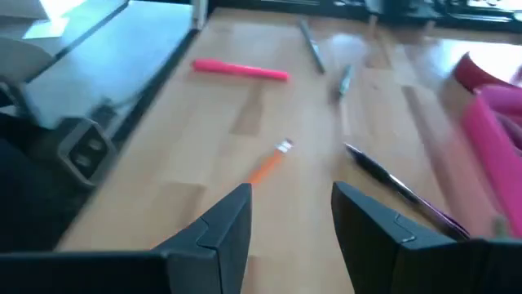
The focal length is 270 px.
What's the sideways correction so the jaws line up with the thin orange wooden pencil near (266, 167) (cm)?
Best guess: 1 cm to the left.

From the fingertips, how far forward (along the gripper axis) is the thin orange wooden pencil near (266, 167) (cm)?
Estimated 13 cm.

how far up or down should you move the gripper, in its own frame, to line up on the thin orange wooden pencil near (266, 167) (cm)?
Move 5 cm down.

